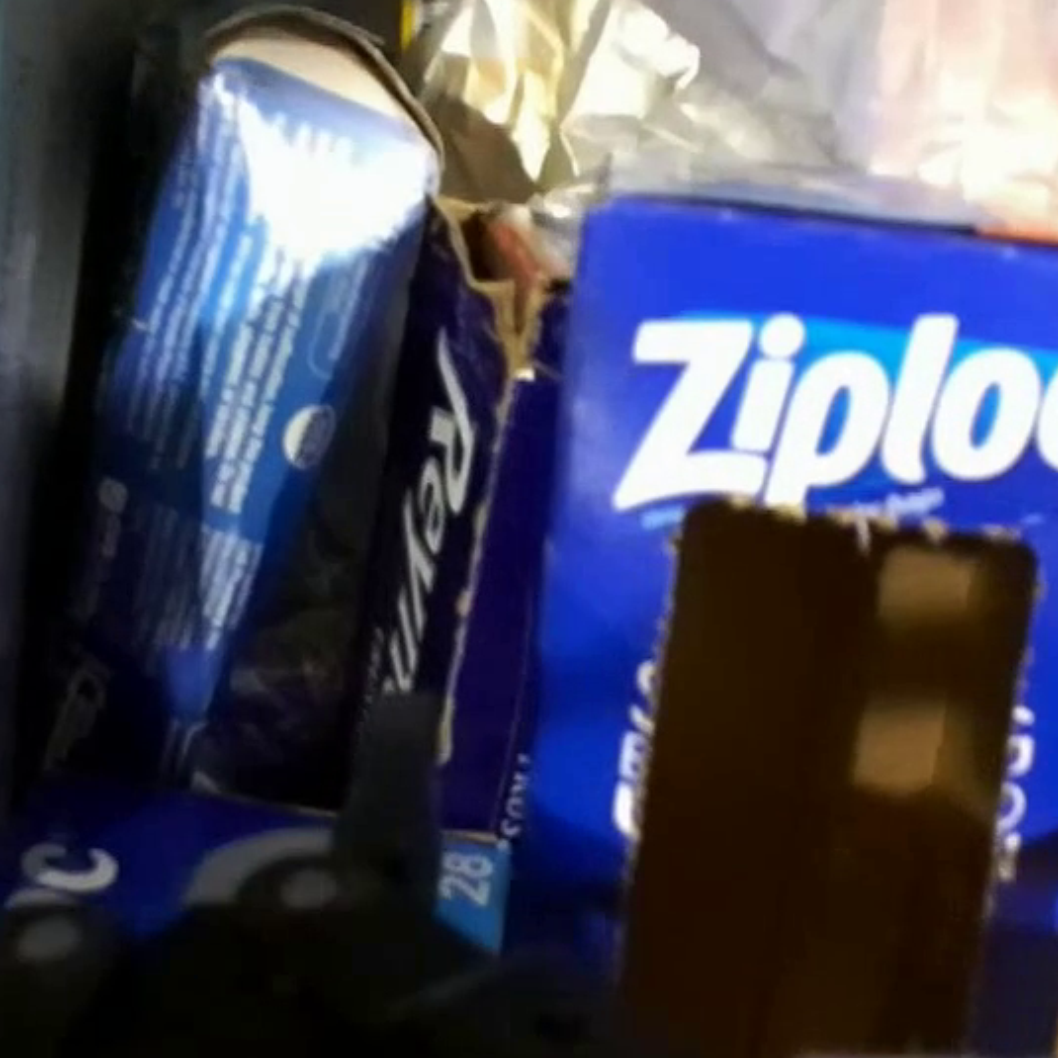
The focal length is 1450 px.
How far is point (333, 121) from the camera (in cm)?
23.6
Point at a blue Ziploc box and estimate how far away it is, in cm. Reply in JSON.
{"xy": [256, 339], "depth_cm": 24.8}
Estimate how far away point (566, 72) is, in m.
0.287
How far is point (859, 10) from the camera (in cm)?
18.6
